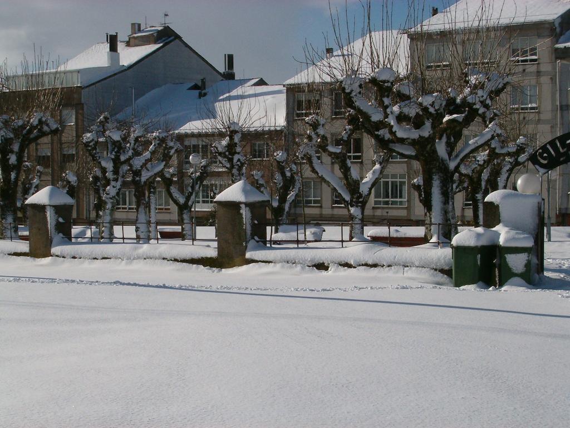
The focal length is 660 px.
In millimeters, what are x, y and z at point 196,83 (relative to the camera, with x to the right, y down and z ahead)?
(-7416, -10973, 55625)

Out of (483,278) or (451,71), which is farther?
(451,71)

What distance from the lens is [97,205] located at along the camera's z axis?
111 feet

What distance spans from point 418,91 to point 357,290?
347 inches

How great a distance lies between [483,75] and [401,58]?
92.1 feet

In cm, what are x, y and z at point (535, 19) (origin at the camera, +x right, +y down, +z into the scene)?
(1450, -1125, 3825)

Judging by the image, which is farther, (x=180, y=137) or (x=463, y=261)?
(x=180, y=137)

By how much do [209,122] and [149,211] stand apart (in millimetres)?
11910

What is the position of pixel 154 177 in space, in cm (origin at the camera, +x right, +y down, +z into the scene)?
(-550, -154, 2788)

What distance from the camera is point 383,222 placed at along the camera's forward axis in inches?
1681

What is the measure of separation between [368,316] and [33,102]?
2205 centimetres

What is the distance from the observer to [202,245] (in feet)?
49.4

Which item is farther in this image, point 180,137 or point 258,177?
point 180,137

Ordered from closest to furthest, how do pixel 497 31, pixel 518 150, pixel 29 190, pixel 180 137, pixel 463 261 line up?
1. pixel 463 261
2. pixel 497 31
3. pixel 518 150
4. pixel 29 190
5. pixel 180 137

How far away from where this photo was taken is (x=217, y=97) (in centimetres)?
5056

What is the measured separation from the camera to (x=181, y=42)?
184ft

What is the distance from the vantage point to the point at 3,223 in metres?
22.9

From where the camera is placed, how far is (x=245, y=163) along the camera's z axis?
26.2 metres

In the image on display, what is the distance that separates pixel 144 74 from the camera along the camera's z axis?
53.7m

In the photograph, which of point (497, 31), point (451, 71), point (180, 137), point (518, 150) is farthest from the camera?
point (180, 137)

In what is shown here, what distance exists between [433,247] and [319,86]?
17.4m

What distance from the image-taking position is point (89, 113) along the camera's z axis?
4938 centimetres

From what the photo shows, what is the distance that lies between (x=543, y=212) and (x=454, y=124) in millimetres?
3056
